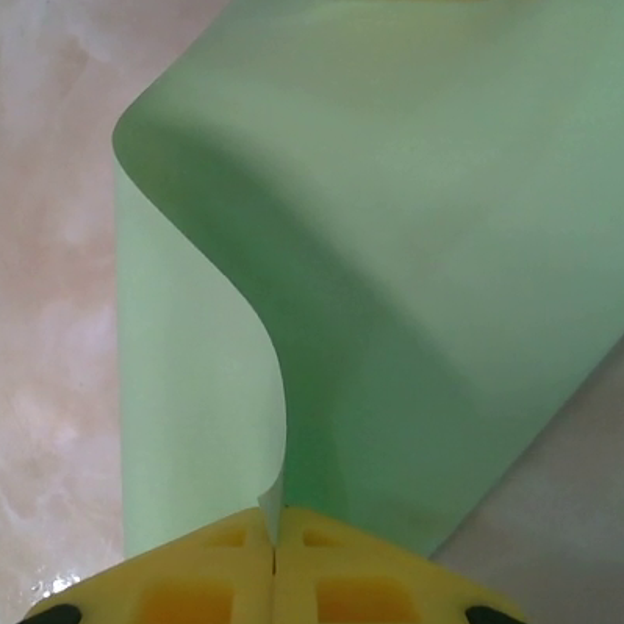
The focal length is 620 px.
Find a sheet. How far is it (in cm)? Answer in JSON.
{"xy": [477, 208], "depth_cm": 8.4}
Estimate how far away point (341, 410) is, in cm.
9.2
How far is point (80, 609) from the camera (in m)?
0.063
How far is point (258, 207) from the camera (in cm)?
10.0
